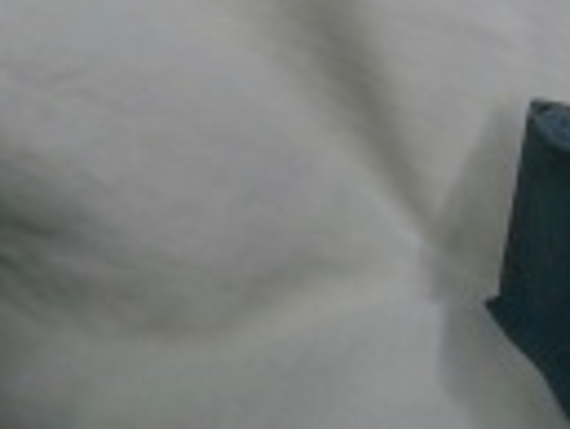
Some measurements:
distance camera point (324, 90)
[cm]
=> 11.2cm
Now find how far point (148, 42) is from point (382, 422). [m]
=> 0.049m
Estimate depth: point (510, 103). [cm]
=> 11.4cm
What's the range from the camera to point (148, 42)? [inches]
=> 4.3in
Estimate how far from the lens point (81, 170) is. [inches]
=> 4.0in
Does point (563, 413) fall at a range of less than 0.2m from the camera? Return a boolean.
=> true
